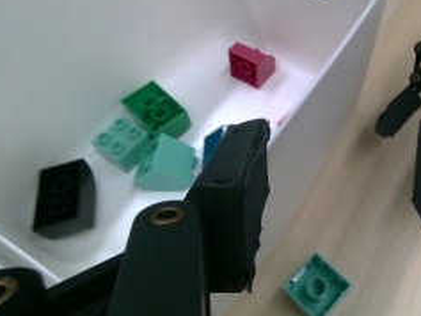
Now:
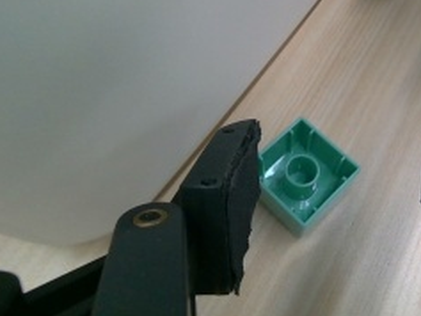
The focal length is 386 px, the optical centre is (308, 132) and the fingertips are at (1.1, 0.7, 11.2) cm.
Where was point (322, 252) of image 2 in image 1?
out of view
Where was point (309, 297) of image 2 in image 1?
out of view
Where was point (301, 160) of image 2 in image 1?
[316, 280]
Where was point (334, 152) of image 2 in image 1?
[336, 274]
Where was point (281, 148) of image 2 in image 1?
[303, 272]
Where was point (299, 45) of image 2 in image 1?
[312, 190]
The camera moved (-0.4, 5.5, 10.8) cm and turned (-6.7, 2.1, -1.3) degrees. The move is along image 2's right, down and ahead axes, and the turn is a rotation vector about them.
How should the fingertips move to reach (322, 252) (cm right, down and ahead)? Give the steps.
In image 1: out of view, so can't triangulate
Depth by eye ≈ 15.0 cm
Right of the camera = (x - centre x) · depth / focal length = (322 - 308) · 15.0 / 386 = 0.5 cm
Down from the camera = (y - centre y) · depth / focal length = (252 - 132) · 15.0 / 386 = 4.7 cm
Offset = (right, down, depth) - fingertips = (0.5, 4.7, 15.0) - (1.1, 0.7, 11.2) = (-0.6, 4.0, 3.8) cm
Would the fingertips close on that exact spot? no
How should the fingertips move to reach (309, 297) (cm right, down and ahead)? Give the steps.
In image 1: out of view, so can't triangulate
Depth by eye ≈ 14.2 cm
Right of the camera = (x - centre x) · depth / focal length = (309 - 308) · 14.2 / 386 = 0.0 cm
Down from the camera = (y - centre y) · depth / focal length = (297 - 132) · 14.2 / 386 = 6.1 cm
Offset = (right, down, depth) - fingertips = (0.0, 6.1, 14.2) - (1.1, 0.7, 11.2) = (-1.1, 5.4, 3.0) cm
Would the fingertips close on that exact spot? no
